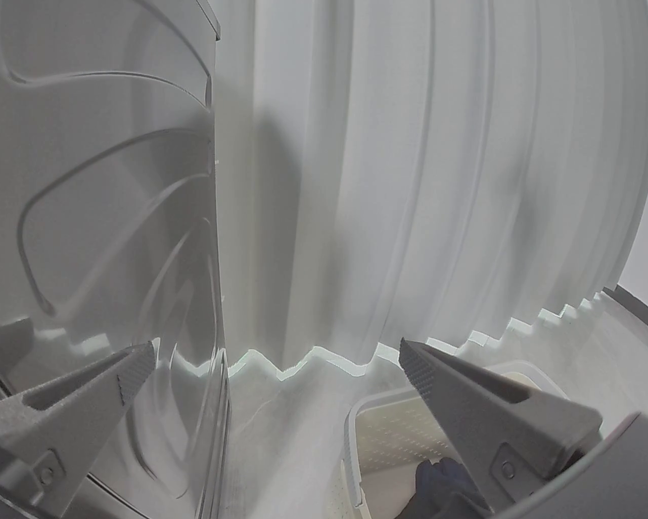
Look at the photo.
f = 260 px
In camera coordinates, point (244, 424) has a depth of 618 mm.
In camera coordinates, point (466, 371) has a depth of 82 mm.
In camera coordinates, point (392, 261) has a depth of 657 mm.
